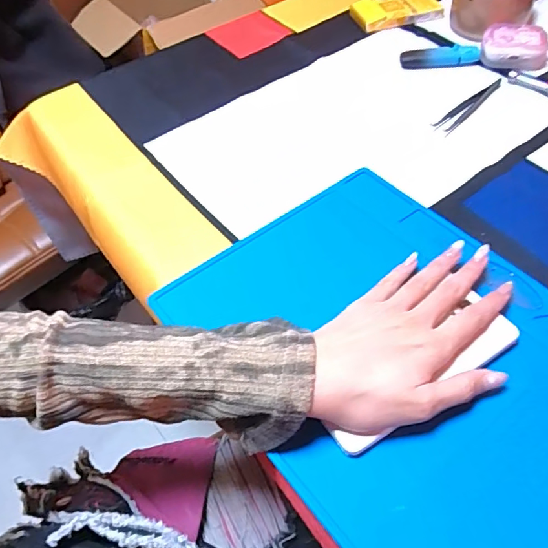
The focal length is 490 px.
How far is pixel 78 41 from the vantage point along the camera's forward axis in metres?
1.046

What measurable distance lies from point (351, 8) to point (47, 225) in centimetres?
50.7

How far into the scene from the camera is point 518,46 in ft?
1.729

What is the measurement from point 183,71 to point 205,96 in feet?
0.263

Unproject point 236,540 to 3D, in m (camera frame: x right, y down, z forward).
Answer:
(-0.033, 0.234, 0.419)

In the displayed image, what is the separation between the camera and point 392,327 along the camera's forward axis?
0.303m

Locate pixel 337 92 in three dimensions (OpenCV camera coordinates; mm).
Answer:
(91, -259, 714)

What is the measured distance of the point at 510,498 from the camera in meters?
0.269

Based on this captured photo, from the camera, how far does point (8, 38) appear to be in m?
0.997

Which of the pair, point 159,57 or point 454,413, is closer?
point 454,413

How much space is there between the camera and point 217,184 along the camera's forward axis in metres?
0.782

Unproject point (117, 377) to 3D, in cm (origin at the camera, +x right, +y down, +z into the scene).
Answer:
(-9.1, 6.0, 28.1)

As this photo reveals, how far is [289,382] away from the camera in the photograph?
26.3 centimetres

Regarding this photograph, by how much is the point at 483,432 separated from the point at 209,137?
0.582 metres

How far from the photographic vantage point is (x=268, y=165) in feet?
2.550

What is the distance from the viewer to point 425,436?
0.292 metres

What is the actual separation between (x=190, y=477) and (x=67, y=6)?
126.2cm

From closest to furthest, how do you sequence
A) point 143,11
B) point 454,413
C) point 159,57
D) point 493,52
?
point 454,413 → point 493,52 → point 159,57 → point 143,11

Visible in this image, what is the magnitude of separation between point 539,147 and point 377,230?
0.603ft

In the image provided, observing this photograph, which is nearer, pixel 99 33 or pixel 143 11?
pixel 99 33

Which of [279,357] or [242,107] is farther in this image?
[242,107]

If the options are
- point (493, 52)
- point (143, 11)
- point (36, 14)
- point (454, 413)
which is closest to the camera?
point (454, 413)

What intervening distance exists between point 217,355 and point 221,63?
428 millimetres
